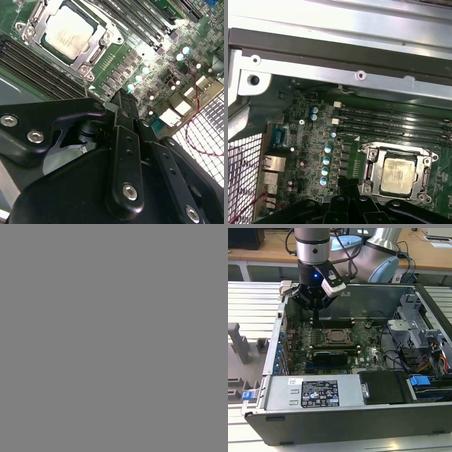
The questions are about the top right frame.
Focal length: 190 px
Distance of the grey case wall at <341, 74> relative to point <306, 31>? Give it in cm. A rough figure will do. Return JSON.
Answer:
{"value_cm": 20}
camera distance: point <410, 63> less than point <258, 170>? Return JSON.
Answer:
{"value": true}
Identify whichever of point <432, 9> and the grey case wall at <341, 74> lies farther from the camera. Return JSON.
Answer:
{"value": "point <432, 9>"}
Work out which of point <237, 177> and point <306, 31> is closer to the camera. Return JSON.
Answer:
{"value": "point <237, 177>"}
